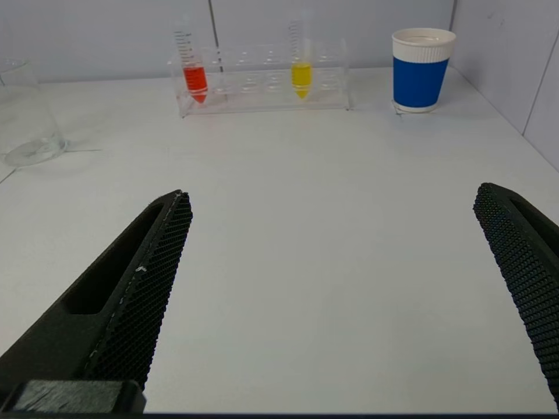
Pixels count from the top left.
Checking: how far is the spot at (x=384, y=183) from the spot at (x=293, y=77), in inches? 8.7 inches
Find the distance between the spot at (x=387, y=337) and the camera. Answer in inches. 9.4 inches
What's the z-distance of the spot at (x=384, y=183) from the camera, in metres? 0.375 metres
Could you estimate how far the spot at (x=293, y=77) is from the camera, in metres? 0.509 metres
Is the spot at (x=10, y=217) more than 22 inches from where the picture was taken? nope
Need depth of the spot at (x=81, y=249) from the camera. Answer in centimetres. 33.3 centimetres
